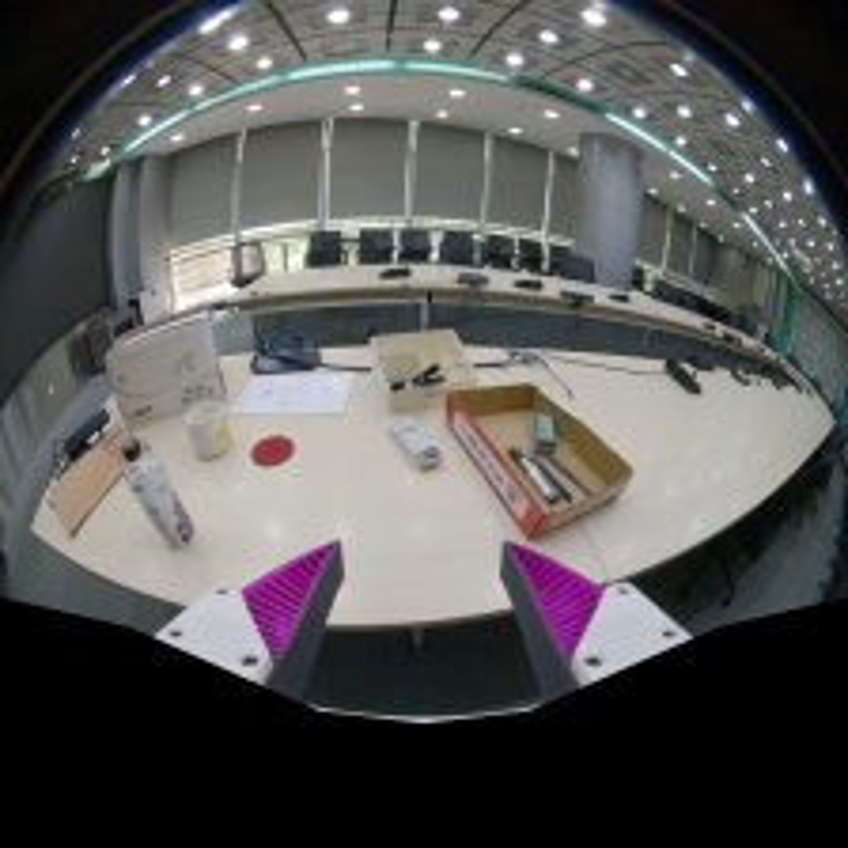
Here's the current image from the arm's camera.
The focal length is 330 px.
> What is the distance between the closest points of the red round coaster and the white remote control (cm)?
20 centimetres.
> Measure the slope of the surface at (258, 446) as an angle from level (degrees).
0°.
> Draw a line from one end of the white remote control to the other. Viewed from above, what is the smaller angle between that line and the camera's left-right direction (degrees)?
64°.
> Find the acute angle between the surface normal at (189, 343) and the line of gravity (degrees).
87°.
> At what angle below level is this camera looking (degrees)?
35°.
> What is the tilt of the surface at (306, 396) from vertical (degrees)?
89°.
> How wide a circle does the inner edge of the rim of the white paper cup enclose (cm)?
8 centimetres.
